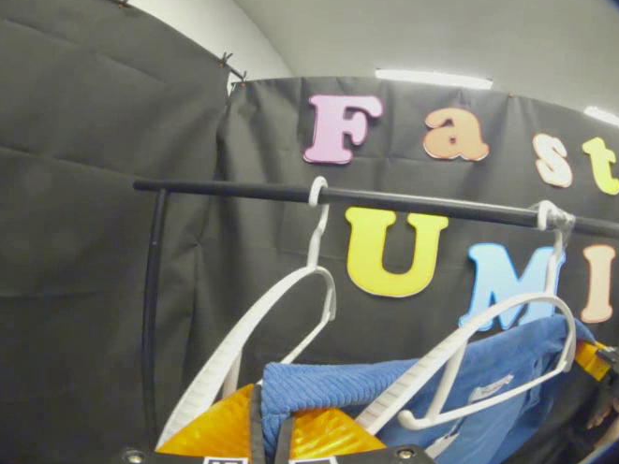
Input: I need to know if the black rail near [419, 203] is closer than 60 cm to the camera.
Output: Yes
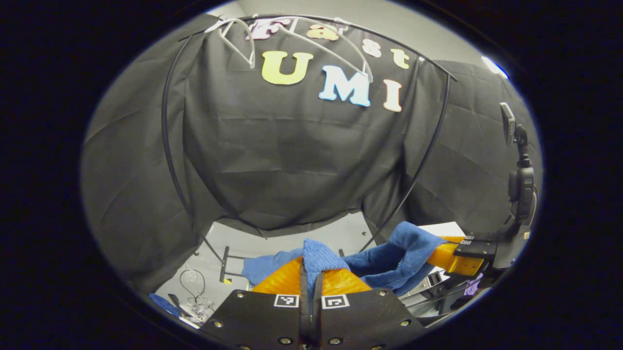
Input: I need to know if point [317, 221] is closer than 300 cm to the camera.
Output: Yes
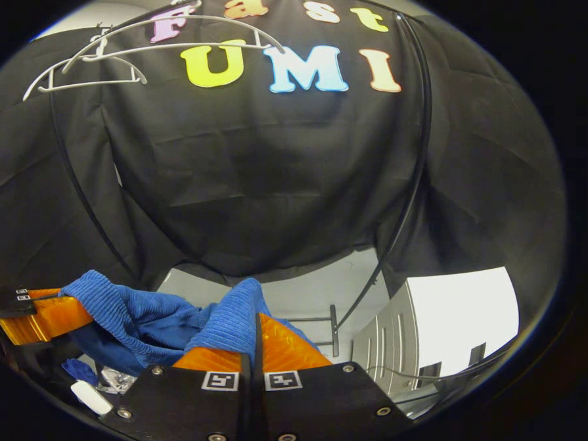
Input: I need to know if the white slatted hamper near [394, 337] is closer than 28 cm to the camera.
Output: No
